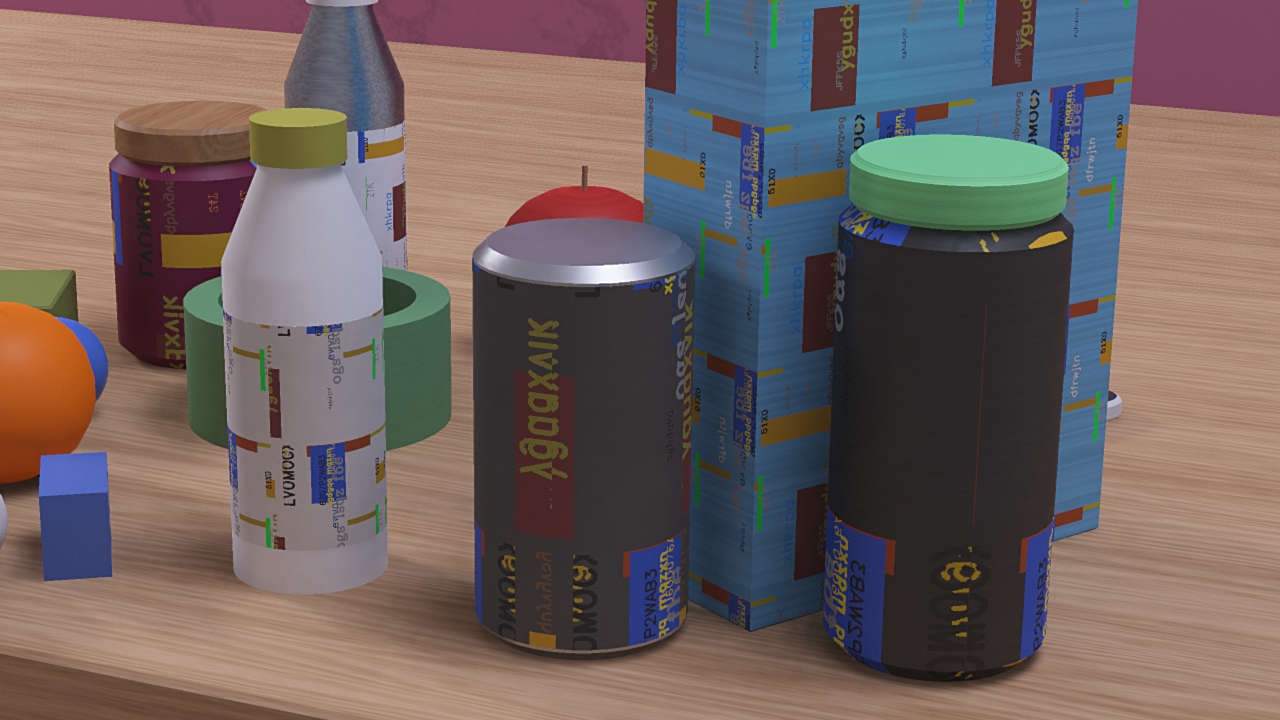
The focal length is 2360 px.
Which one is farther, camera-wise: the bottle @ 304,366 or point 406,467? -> point 406,467
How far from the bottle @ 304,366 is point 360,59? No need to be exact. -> 282 mm
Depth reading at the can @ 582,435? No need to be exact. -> 683 mm
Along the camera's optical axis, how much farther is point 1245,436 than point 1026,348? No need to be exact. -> 250 mm
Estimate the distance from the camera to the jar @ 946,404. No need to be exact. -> 665 mm
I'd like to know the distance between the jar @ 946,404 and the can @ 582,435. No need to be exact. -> 105 mm
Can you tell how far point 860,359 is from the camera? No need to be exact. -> 676 mm
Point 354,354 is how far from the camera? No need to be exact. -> 737 mm
